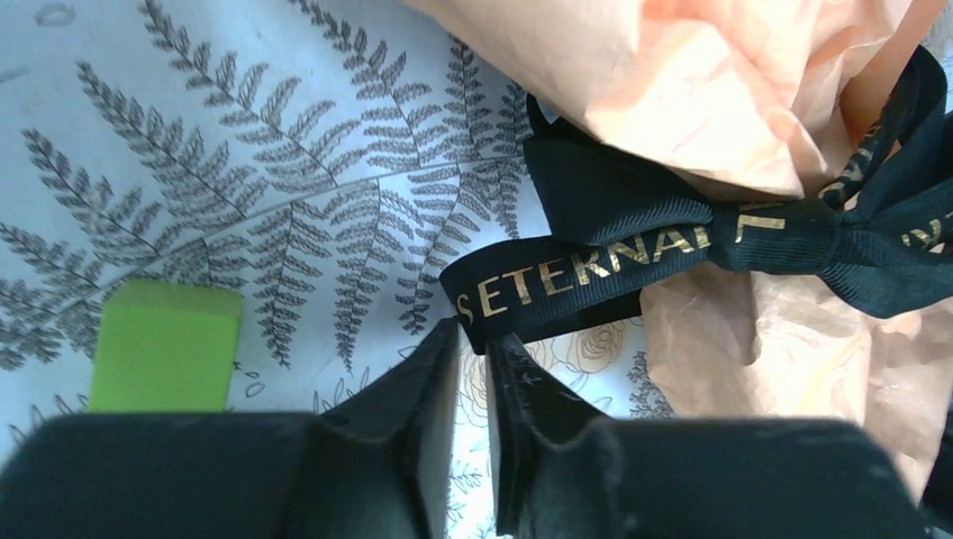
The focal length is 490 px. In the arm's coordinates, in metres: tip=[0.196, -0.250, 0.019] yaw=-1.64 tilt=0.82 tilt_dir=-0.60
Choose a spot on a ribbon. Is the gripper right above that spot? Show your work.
Ribbon: at (544, 286)
Going straight down, the gripper lands at: (458, 327)
Gap right in the image ~ 0.006 m
Gap up in the image ~ 0.021 m
Image right, in the arm's axes = (cos(yaw), sin(yaw)) = (cos(-1.64), sin(-1.64)) = (-0.069, -0.998)
Image up, in the arm's axes = (-sin(yaw), cos(yaw)) = (0.998, -0.069)
Move = gap right * image right + gap up * image up = 0.006 * (-0.069, -0.998) + 0.021 * (0.998, -0.069) = (0.021, -0.007) m
Goal = tip + move = (0.196, -0.250) + (0.021, -0.007) = (0.217, -0.257) m
Distance to move = sqrt(0.021**2 + (-0.007)**2) = 0.022 m
Lined up (within 0.02 m)? 0.022 >= 0.02, so no
